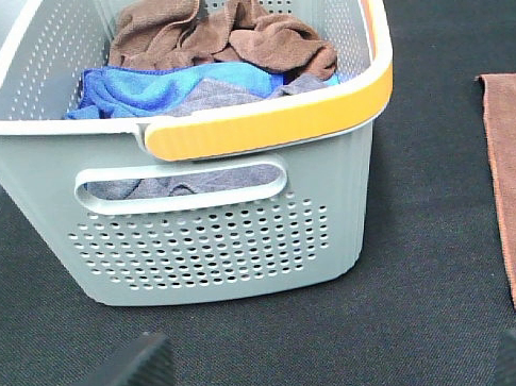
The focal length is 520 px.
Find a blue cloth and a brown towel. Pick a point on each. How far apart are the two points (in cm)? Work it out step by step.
Blue cloth: at (114, 90), depth ≈ 47.4 cm
Brown towel: at (161, 36), depth ≈ 56.1 cm
Offset across the image ≈ 8.2 cm
Depth offset = 56.1 − 47.4 = 8.7 cm
Distance = √(offset across the image² + depth offset²) = √(8.2² + 8.7²) = 12.0 cm
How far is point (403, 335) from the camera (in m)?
0.403
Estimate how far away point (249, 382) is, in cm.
38.2
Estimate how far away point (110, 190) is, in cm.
35.3
